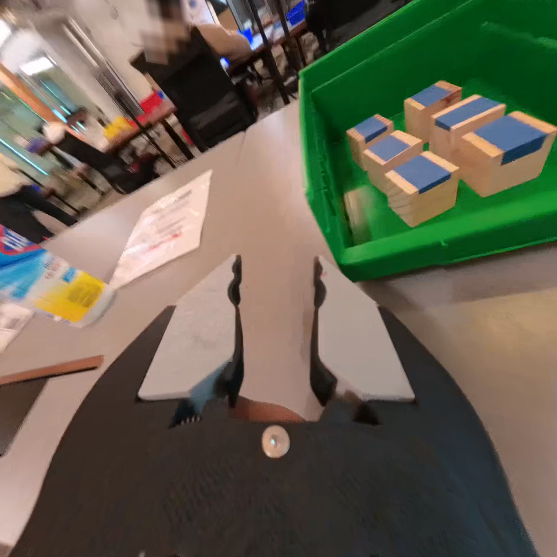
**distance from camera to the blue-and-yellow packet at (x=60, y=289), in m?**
0.343 meters

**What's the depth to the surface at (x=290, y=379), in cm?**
18.6 centimeters

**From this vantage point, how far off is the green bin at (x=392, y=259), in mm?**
161 millimeters

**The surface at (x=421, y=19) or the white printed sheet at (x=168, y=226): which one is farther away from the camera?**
the white printed sheet at (x=168, y=226)

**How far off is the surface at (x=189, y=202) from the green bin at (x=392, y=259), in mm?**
461 millimeters

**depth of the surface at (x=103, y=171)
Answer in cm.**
235.4 centimeters

